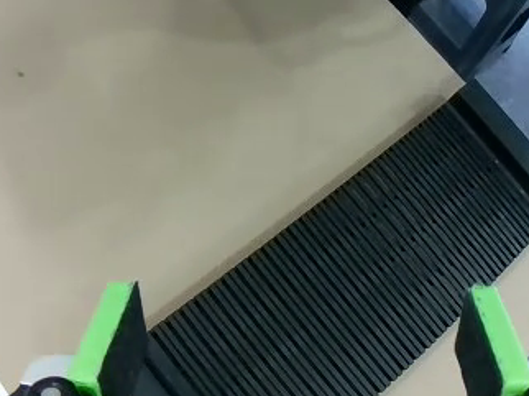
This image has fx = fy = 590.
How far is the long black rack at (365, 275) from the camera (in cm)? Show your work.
Real span ≈ 18.1 cm
Opposite edges: (291, 223), (410, 366)
Span in pixels = √((410 - 291)² + (366 - 223)²) = 186 px
Depth = focal length · real span / span in pixels = 590 · 18.1 / 186 = 57.4 cm
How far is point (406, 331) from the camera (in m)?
0.538
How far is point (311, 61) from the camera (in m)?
0.654
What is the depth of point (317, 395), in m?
0.499
